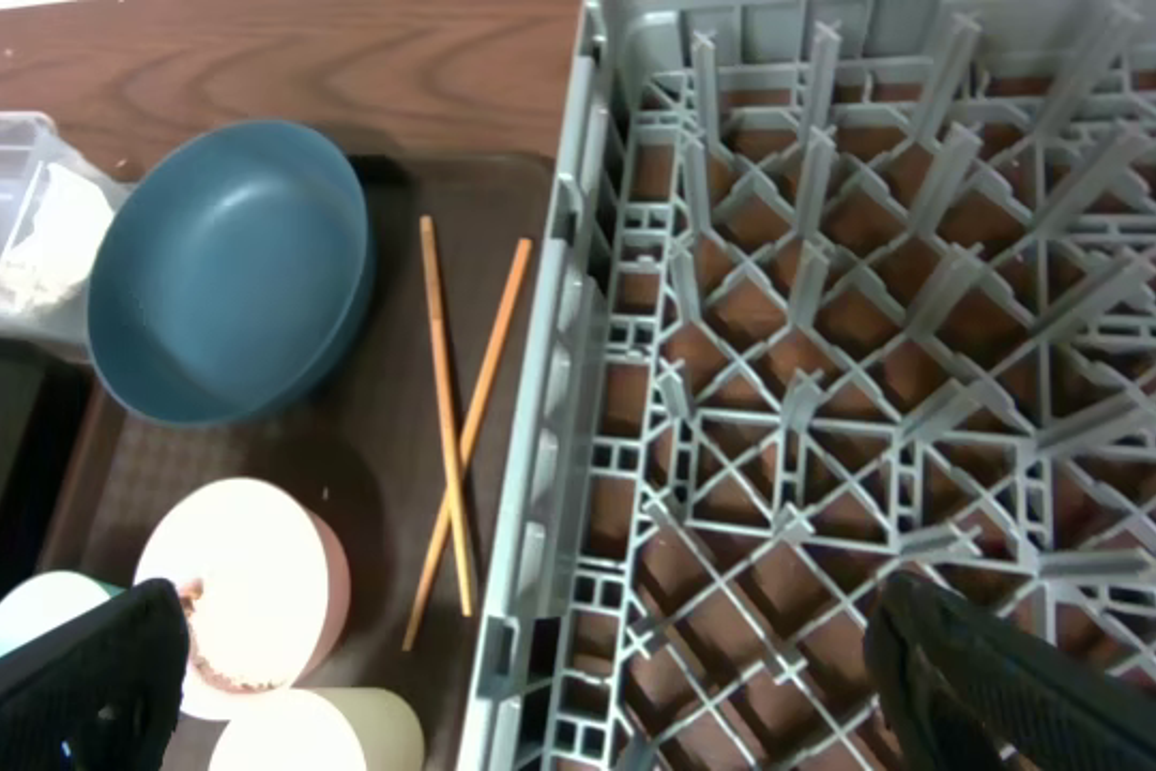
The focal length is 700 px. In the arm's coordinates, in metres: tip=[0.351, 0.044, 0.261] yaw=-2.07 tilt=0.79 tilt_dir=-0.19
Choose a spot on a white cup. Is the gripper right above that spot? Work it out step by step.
White cup: pixel (330, 729)
Going straight down, the gripper lands at: (672, 618)
Error right in the picture ~ -0.136 m
Error up in the picture ~ -0.046 m
Picture right, in the arm's axes = (cos(yaw), sin(yaw)) = (cos(-2.07), sin(-2.07)) = (-0.479, -0.878)
Picture up, in the arm's axes = (-sin(yaw), cos(yaw)) = (0.878, -0.479)
Move = error right * picture right + error up * picture up = -0.136 * (-0.479, -0.878) + (-0.046) * (0.878, -0.479) = (0.025, 0.141) m
New position = tip + move = (0.351, 0.044) + (0.025, 0.141) = (0.376, 0.185) m
Length of the move = sqrt(0.025**2 + 0.141**2) = 0.143 m
Lined up (within 0.02 m)? 0.143 >= 0.02, so no
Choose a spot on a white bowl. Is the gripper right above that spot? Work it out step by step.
White bowl: pixel (238, 538)
Going straight down, the gripper lands at: (672, 618)
Error right in the picture ~ -0.245 m
Error up in the picture ~ 0.040 m
Picture right, in the arm's axes = (cos(yaw), sin(yaw)) = (cos(-2.07), sin(-2.07)) = (-0.479, -0.878)
Picture up, in the arm's axes = (-sin(yaw), cos(yaw)) = (0.878, -0.479)
Move = error right * picture right + error up * picture up = -0.245 * (-0.479, -0.878) + 0.040 * (0.878, -0.479) = (0.152, 0.196) m
New position = tip + move = (0.351, 0.044) + (0.152, 0.196) = (0.503, 0.240) m
Length of the move = sqrt(0.152**2 + 0.196**2) = 0.248 m
Lined up (within 0.02 m)? 0.248 >= 0.02, so no
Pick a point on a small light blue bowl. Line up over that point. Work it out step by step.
Small light blue bowl: pixel (234, 266)
Going straight down, the gripper lands at: (672, 618)
Error right in the picture ~ -0.281 m
Error up in the picture ~ 0.224 m
Picture right, in the arm's axes = (cos(yaw), sin(yaw)) = (cos(-2.07), sin(-2.07)) = (-0.479, -0.878)
Picture up, in the arm's axes = (-sin(yaw), cos(yaw)) = (0.878, -0.479)
Move = error right * picture right + error up * picture up = -0.281 * (-0.479, -0.878) + 0.224 * (0.878, -0.479) = (0.331, 0.139) m
New position = tip + move = (0.351, 0.044) + (0.331, 0.139) = (0.682, 0.183) m
Length of the move = sqrt(0.331**2 + 0.139**2) = 0.359 m
Lined up before the move (within 0.02 m)? 0.359 >= 0.02, so no
